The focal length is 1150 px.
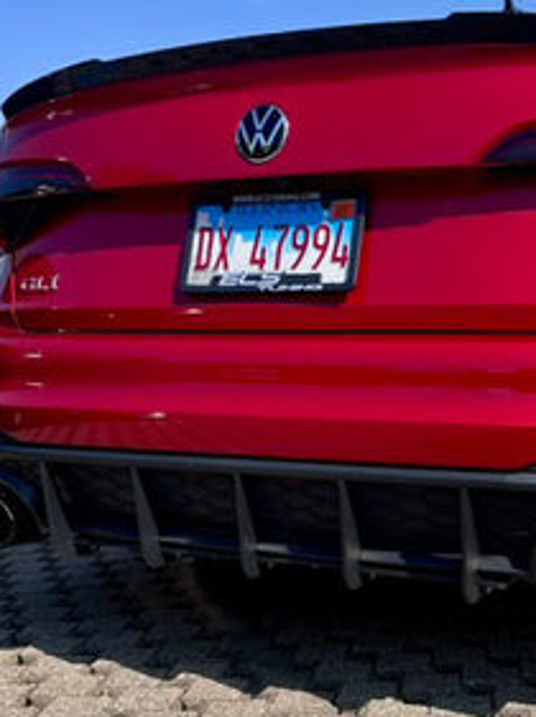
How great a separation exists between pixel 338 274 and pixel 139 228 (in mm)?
576

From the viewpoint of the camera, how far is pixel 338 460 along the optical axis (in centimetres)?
239

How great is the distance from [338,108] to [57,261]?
88cm

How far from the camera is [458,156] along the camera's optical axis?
7.50 feet

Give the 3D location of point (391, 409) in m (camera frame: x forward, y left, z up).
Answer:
(2.33, -0.25, -0.10)

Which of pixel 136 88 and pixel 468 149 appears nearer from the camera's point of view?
pixel 468 149

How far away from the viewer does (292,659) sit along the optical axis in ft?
9.71

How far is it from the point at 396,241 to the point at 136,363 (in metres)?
0.71

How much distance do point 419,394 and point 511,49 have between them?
711mm

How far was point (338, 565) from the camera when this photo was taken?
2.45 meters

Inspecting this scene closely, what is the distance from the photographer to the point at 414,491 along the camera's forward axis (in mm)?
2357

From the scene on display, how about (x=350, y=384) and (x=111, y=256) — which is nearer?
(x=350, y=384)

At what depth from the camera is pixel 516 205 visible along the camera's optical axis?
7.36 ft

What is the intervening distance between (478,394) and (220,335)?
0.64 meters

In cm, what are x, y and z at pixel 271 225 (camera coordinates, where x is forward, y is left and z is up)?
(257, -1, 29)

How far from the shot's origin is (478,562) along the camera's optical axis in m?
2.30

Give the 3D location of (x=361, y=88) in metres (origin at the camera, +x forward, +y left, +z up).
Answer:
(2.44, -0.20, 0.57)

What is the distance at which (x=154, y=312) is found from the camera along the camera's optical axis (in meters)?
2.72

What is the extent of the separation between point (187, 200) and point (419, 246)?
0.62m

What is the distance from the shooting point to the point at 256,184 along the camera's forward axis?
2571mm

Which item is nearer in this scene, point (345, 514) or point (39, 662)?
point (345, 514)
